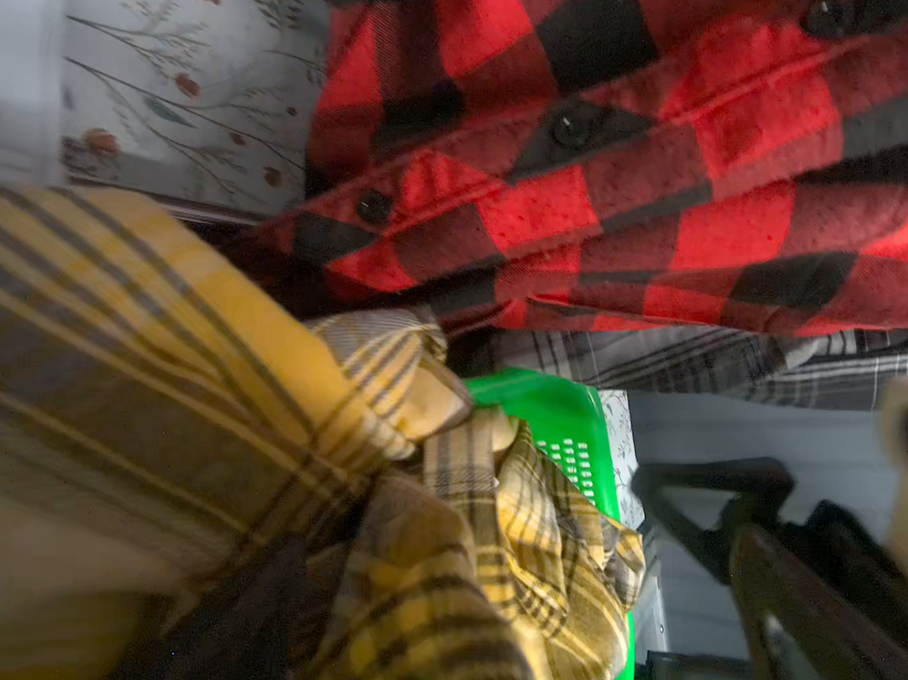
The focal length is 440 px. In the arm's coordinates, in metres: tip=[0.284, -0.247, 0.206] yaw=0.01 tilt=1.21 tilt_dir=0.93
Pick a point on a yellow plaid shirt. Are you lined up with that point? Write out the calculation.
Yellow plaid shirt: at (130, 426)
Where the gripper would land, going straight down: (387, 536)
Error right in the image: about -0.052 m
Error up in the image: about 0.023 m
Image right, in the arm's axes = (cos(yaw), sin(yaw)) = (cos(0.01), sin(0.01)) = (1.000, 0.010)
Image up, in the arm's axes = (-sin(yaw), cos(yaw)) = (-0.010, 1.000)
Move = error right * image right + error up * image up = -0.052 * (1.000, 0.010) + 0.023 * (-0.010, 1.000) = (-0.052, 0.022) m
Goal = tip + move = (0.284, -0.247) + (-0.052, 0.022) = (0.232, -0.225) m
Distance to move = sqrt((-0.052)^2 + 0.022^2) = 0.056 m
Lined up (within 0.02 m)? 0.056 >= 0.02, so no
